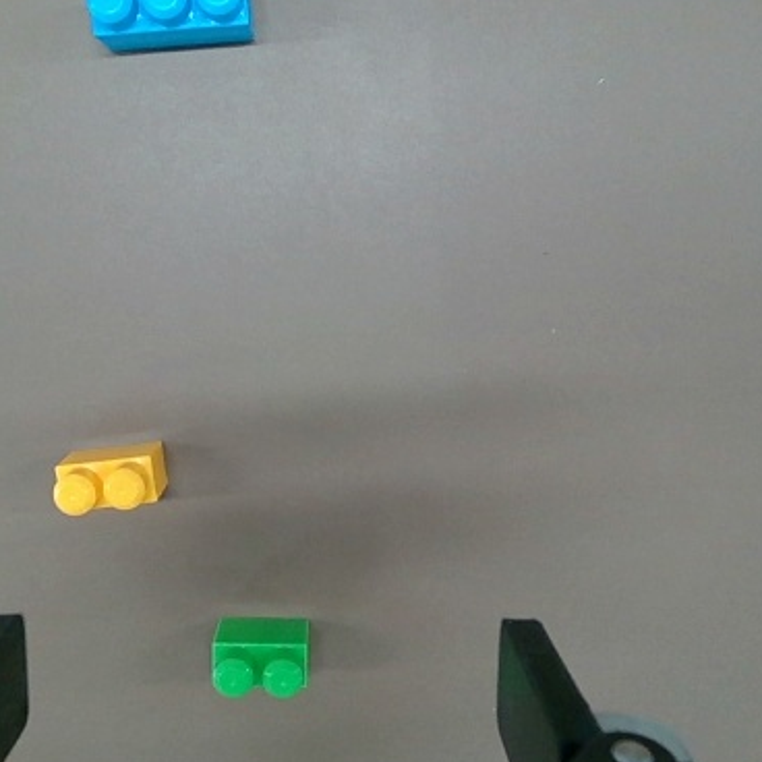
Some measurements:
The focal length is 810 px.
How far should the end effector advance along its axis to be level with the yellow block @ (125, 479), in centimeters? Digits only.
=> 33
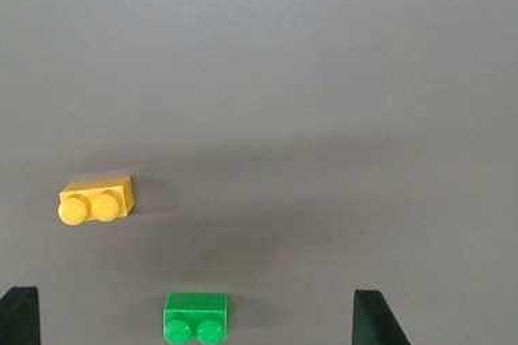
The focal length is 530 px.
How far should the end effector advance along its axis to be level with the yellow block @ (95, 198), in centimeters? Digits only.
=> 33
